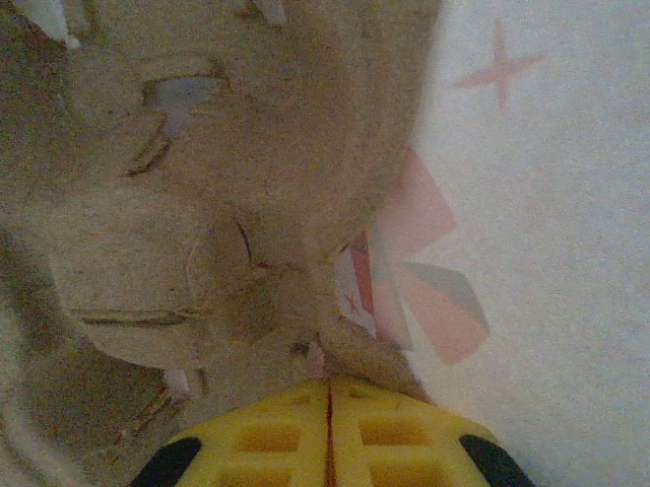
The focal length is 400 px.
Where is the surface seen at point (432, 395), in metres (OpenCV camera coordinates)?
(0.019, 0.027, 0.071)

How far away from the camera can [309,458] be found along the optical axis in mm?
58

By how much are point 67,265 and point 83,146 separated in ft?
0.097

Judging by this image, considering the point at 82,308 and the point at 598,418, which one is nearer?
the point at 598,418

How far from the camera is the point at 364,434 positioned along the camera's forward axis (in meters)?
0.069

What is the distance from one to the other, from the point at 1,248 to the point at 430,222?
9.2cm

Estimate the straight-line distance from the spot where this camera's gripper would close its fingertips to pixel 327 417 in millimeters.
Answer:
23

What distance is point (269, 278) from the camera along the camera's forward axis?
0.089 metres

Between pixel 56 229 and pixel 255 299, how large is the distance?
4.1 centimetres

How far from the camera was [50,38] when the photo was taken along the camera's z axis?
3.36 inches

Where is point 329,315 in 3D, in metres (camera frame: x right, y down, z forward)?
(0.001, 0.014, 0.081)

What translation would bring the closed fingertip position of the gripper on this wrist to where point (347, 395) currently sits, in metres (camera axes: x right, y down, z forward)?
(0.003, -0.005, -0.015)

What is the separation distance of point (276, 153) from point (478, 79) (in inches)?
1.73

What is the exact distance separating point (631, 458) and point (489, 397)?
0.059 ft

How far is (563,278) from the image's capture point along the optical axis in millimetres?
48

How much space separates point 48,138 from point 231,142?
0.144ft

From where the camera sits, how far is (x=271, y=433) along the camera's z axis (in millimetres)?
70

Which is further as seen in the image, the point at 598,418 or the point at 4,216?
the point at 4,216

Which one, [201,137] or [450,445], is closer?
[450,445]

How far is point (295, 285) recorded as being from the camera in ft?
0.293

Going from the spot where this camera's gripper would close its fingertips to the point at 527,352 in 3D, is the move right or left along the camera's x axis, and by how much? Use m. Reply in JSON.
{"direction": "right", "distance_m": 0.027}

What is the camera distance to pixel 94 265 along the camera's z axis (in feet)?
0.250

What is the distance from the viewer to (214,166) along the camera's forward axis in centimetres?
8.3

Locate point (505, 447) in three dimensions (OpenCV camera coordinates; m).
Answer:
(0.028, 0.032, 0.061)
